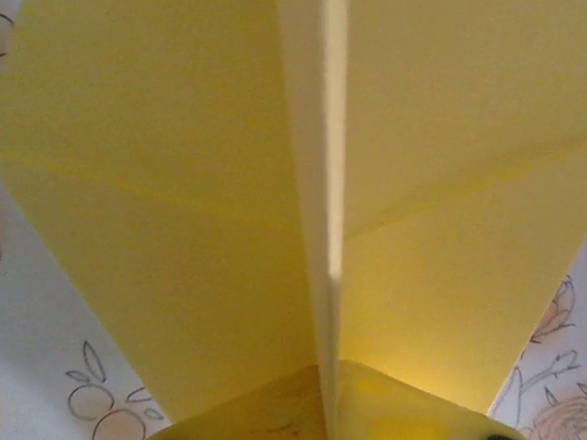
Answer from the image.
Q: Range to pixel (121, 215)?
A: About 89 millimetres
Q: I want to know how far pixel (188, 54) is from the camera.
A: About 86 millimetres
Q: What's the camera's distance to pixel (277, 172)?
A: About 88 millimetres
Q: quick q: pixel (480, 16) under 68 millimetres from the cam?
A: No
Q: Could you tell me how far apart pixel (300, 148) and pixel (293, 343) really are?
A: About 38 millimetres
